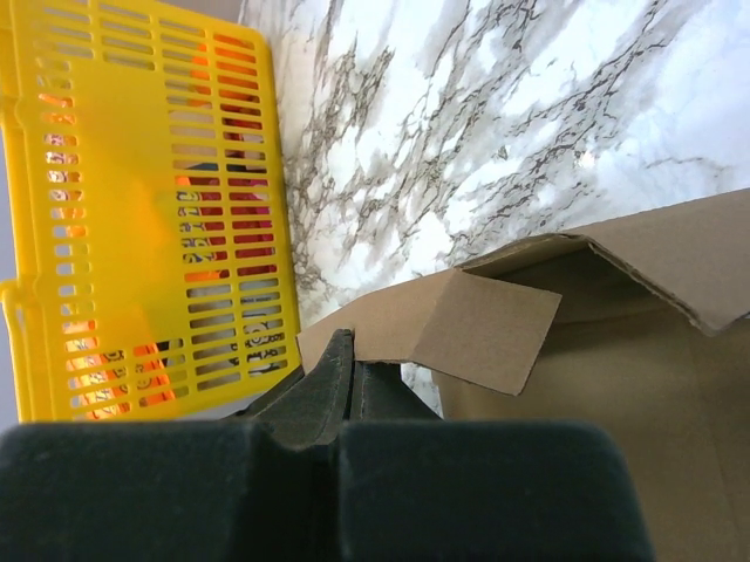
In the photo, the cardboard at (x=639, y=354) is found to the right of the gripper.
